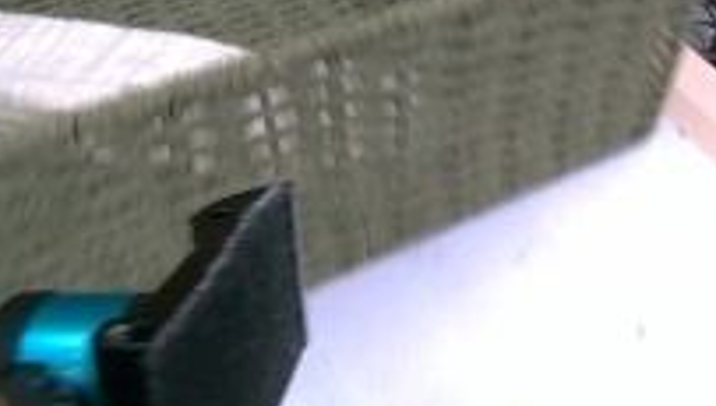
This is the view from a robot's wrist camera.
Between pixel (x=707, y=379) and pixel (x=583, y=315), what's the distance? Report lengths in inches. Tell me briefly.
Straight-line distance, pixel (x=707, y=379) to pixel (x=583, y=315): 2.1 inches.

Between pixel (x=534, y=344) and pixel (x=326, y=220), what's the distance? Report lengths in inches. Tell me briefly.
Straight-line distance, pixel (x=534, y=344) to pixel (x=326, y=220): 3.7 inches.

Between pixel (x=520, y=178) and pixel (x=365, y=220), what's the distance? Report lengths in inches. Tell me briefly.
Straight-line distance, pixel (x=520, y=178) to pixel (x=365, y=220): 3.0 inches.

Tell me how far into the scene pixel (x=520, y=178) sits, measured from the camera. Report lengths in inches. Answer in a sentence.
In this image, the depth of pixel (x=520, y=178) is roughly 13.1 inches.

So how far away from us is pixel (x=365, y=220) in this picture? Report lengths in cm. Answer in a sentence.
Pixel (x=365, y=220) has a depth from the camera of 30.1 centimeters.

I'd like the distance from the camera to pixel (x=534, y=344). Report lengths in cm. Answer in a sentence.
The range from the camera to pixel (x=534, y=344) is 29.3 centimeters.

